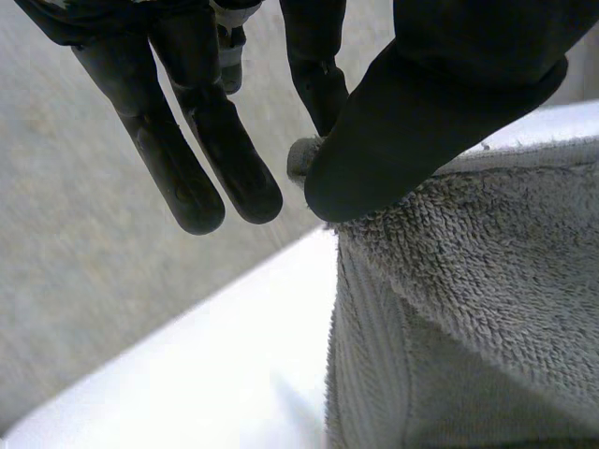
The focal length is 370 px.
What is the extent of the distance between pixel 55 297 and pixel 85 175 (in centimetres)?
21.1

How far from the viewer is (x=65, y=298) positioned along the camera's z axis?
61.6 cm

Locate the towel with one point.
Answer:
(468, 309)

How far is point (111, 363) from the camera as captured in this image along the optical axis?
644 mm

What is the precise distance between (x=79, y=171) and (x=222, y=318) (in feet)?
1.11

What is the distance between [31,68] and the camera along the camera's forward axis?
55.6cm

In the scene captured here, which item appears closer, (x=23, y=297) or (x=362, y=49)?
(x=23, y=297)

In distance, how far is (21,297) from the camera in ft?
1.94

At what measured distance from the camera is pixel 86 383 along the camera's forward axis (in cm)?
61.8

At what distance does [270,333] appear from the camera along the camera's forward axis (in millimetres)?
500

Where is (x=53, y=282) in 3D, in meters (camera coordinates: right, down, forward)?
(-0.410, 0.092, 0.605)

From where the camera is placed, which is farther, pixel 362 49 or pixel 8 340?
pixel 362 49

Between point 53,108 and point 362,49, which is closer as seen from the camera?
point 53,108

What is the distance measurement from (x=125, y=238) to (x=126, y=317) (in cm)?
14.5

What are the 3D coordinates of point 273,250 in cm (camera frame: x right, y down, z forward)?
(-5.5, 4.7, 75.9)

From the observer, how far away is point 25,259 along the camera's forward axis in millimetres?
585

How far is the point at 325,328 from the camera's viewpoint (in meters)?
0.46

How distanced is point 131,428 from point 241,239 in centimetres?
37.1
